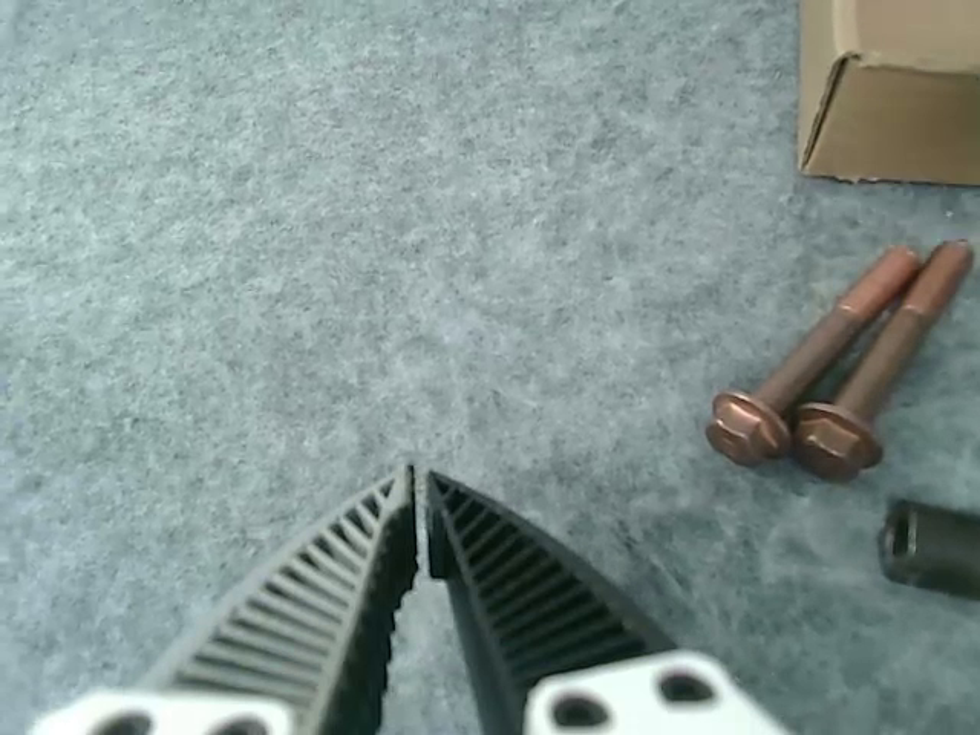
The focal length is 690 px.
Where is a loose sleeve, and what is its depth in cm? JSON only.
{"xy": [931, 548], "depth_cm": 14.1}
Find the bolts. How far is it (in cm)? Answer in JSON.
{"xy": [807, 357], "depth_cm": 16.5}
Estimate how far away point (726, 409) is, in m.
0.160
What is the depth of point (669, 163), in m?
0.206
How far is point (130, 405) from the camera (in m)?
0.203
